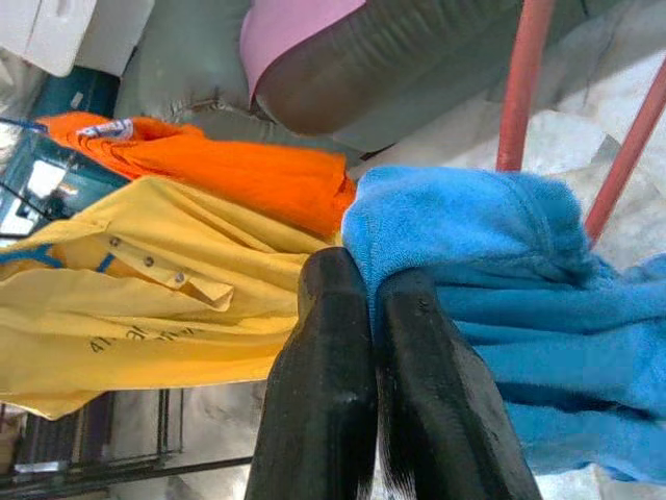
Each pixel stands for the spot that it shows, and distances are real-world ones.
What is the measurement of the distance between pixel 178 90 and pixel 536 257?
2.771ft

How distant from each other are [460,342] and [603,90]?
910 mm

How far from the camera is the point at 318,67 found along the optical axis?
721 millimetres

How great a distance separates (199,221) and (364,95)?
1.331 feet

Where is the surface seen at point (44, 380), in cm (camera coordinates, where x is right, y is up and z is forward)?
(-38.7, -17.4, 55.2)

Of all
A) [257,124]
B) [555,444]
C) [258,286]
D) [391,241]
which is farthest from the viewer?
[257,124]

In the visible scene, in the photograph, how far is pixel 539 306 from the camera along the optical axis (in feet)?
0.366

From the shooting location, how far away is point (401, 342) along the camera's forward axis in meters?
0.066

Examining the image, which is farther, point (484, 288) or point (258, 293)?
point (258, 293)

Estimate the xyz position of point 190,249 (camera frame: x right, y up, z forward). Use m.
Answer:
(-0.195, 0.001, 0.566)

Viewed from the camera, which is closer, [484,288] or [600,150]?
[484,288]

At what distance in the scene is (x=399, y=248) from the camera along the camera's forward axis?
85 mm

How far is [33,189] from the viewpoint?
1056 millimetres

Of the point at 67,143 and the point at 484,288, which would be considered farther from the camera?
the point at 67,143

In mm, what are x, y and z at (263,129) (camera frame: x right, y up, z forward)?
(-155, 264, 910)

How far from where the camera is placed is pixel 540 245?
0.347 feet

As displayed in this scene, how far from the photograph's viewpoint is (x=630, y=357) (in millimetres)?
110

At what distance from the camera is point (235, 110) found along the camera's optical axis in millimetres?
836

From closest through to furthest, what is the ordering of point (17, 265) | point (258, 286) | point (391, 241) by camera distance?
1. point (391, 241)
2. point (17, 265)
3. point (258, 286)

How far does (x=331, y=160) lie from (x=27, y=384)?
0.529 m

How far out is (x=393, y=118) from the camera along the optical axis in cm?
88.3

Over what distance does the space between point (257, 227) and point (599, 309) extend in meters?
0.551

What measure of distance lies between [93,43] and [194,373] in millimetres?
783
